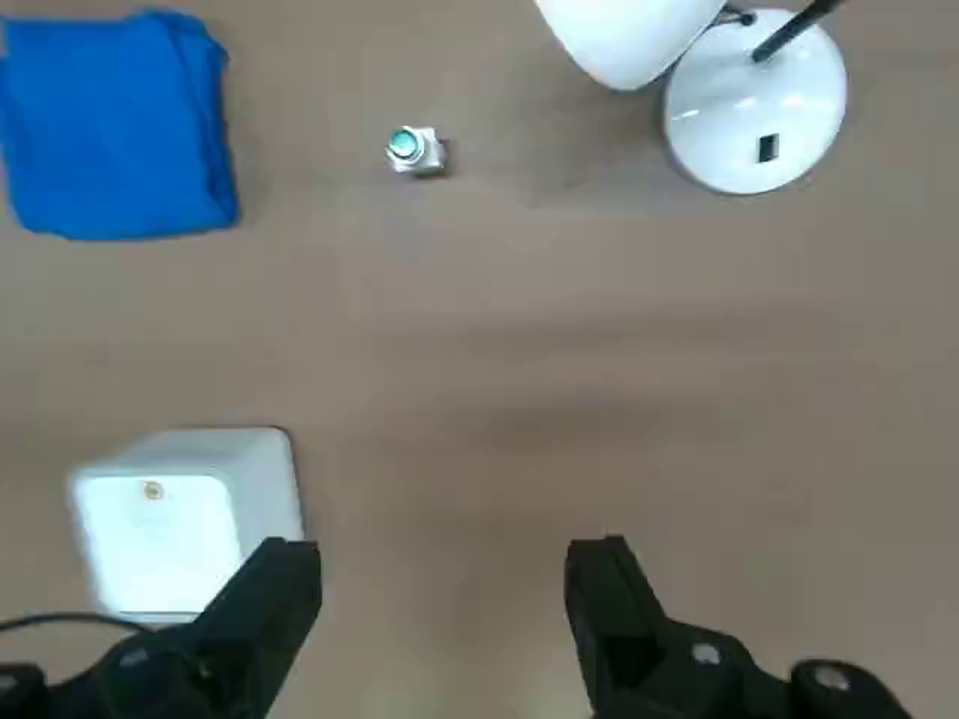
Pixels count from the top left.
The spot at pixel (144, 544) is 0.115 m above the work surface.
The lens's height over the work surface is 0.531 m.
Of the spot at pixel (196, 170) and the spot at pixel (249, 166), the spot at pixel (249, 166) is lower.
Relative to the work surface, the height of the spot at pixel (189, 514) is 0.115 m.
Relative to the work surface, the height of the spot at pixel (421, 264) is 0.000 m.
